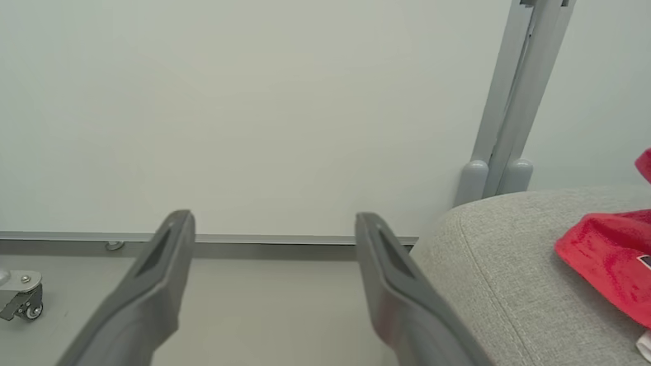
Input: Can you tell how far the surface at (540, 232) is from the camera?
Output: roughly 14.0 inches
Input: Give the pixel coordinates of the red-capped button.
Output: I can't see the red-capped button here.
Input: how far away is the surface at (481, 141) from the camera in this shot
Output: roughly 26.6 inches
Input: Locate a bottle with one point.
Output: I don't see a bottle.
